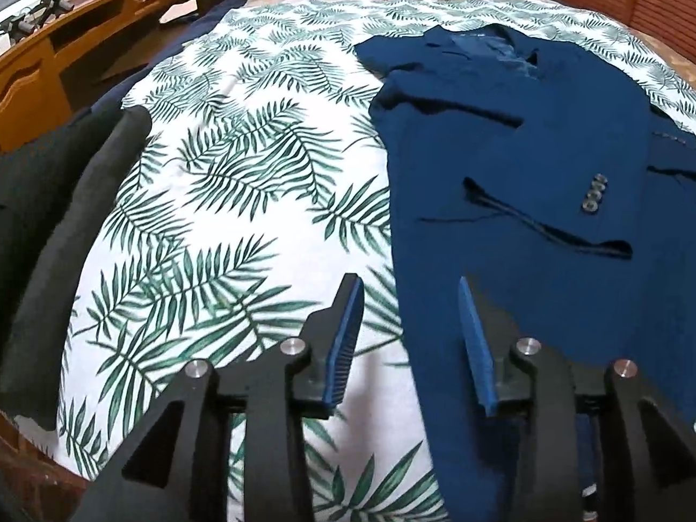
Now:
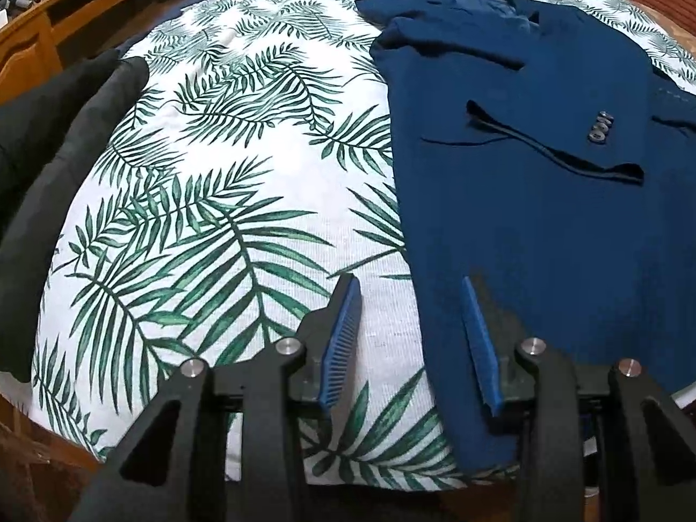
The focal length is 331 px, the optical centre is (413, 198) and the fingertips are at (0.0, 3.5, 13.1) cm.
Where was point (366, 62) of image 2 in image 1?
[365, 122]
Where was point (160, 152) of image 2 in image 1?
[168, 218]
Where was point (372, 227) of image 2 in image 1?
[374, 317]
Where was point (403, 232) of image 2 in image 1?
[401, 318]
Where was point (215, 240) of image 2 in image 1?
[232, 328]
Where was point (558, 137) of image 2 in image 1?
[551, 210]
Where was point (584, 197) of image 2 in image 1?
[571, 277]
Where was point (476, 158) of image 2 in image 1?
[471, 235]
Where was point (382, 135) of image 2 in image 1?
[382, 211]
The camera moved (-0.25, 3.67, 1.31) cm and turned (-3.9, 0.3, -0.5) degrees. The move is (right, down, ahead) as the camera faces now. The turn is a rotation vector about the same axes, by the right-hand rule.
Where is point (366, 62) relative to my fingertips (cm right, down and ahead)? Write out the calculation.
In image 1: (365, 122)
Lens distortion: too large to triangulate
Depth by eye ≈ 31.2 cm
Right of the camera ≈ -4.8 cm
Down from the camera ≈ -13.8 cm
Offset = (right, down, depth) - fingertips = (-4.8, -13.8, 31.2) - (0.0, 3.5, 13.1) = (-4.8, -17.3, 18.1) cm
Is that point where the fingertips would close? no
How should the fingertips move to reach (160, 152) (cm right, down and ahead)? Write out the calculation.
In image 1: (168, 218)
Lens distortion: too large to triangulate
Depth by eye ≈ 20.4 cm
Right of the camera ≈ -20.1 cm
Down from the camera ≈ -3.7 cm
Offset = (right, down, depth) - fingertips = (-20.1, -3.7, 20.4) - (0.0, 3.5, 13.1) = (-20.1, -7.2, 7.3) cm
Is that point where the fingertips would close? no
